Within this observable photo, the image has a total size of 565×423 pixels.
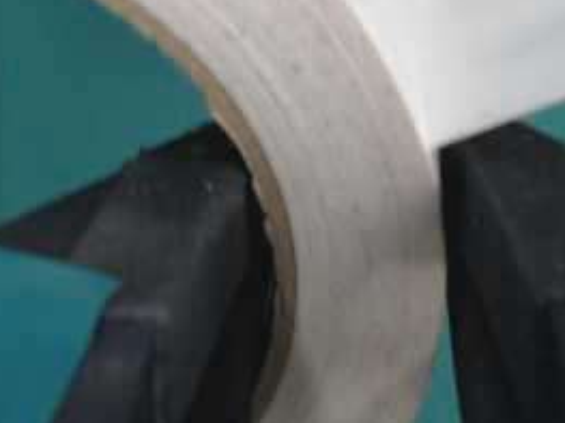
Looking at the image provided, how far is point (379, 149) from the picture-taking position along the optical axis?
122 mm

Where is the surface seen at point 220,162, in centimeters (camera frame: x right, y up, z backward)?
(-0.6, 0.4, -12.4)

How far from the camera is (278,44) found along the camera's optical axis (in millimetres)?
116

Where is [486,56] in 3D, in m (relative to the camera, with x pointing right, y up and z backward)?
(0.019, 0.014, -0.123)

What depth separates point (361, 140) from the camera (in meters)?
0.122

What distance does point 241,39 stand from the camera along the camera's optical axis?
0.116 meters

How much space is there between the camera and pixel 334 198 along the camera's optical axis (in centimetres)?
12.5

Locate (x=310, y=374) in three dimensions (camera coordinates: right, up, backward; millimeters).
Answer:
(3, -16, -137)

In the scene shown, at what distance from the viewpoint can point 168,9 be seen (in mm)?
114

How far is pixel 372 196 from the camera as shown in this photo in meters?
0.125

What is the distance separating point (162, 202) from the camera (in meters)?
0.112

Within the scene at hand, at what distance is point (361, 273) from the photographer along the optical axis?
5.12 inches

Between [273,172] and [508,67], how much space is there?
23 millimetres
